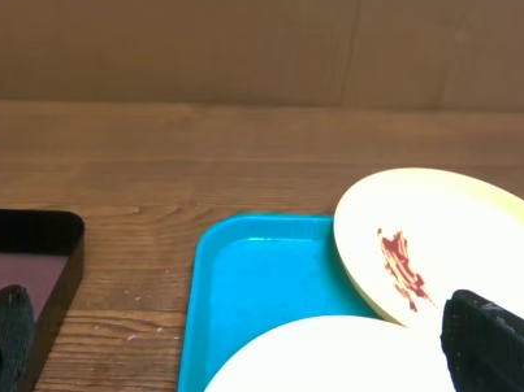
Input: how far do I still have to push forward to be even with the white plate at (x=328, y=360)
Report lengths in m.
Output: Still 0.108 metres.
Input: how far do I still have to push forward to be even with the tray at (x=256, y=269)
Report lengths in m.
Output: Still 0.189 metres.
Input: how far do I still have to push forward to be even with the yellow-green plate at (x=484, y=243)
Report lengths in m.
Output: Still 0.212 metres.
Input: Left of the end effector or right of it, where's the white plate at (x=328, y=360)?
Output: Right, I think.
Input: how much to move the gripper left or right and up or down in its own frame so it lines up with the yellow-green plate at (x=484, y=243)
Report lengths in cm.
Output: The gripper should go 20.4 centimetres to the right and 14.3 centimetres down.
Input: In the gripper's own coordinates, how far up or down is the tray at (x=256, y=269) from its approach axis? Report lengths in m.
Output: For the arm to point straight at the tray at (x=256, y=269), its up/down shift in gripper coordinates is 0.151 metres down.
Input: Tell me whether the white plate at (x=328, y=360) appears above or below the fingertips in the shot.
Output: The white plate at (x=328, y=360) appears below the fingertips in the shot.
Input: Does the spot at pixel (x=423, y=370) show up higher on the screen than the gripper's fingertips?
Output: No.
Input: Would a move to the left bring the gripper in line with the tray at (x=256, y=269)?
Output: no
